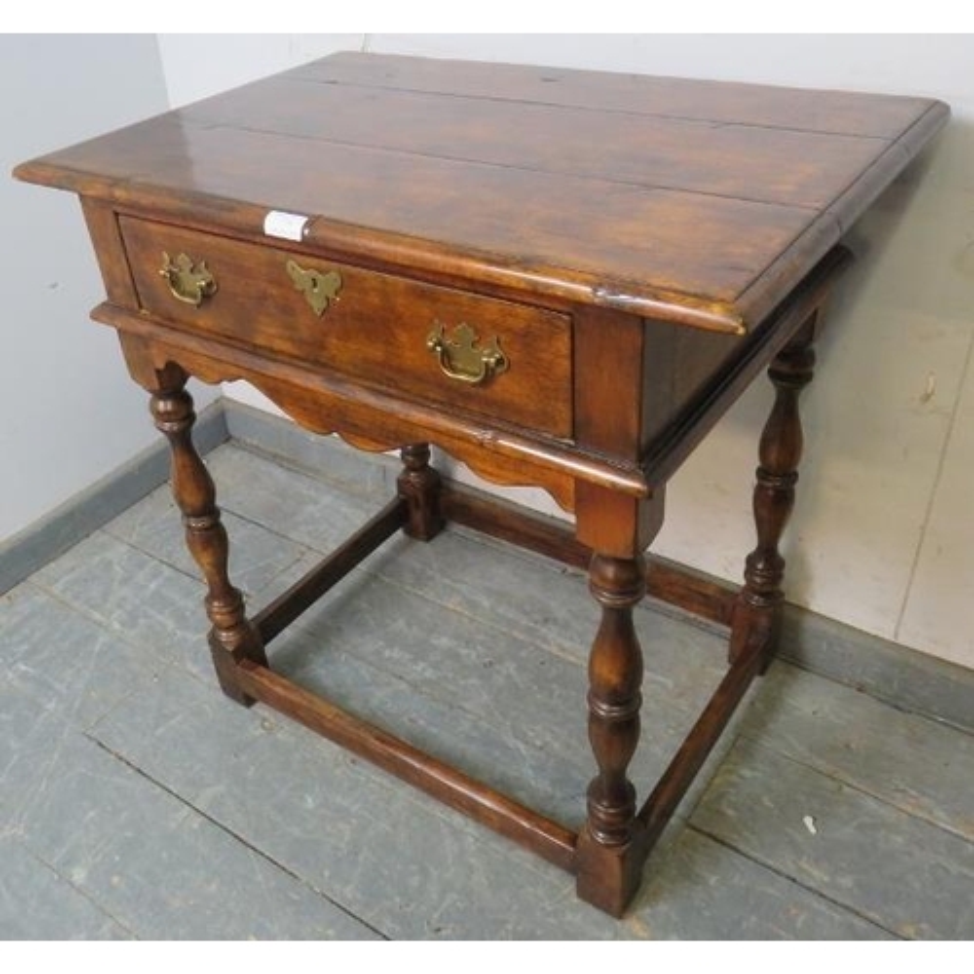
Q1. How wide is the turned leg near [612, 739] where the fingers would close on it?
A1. 0.05 m

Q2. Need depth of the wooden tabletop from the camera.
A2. 1.47 m

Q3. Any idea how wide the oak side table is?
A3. 0.73 m

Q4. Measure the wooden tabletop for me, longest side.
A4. 0.82 m

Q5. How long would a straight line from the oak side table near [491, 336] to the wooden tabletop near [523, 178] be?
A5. 0.18 m

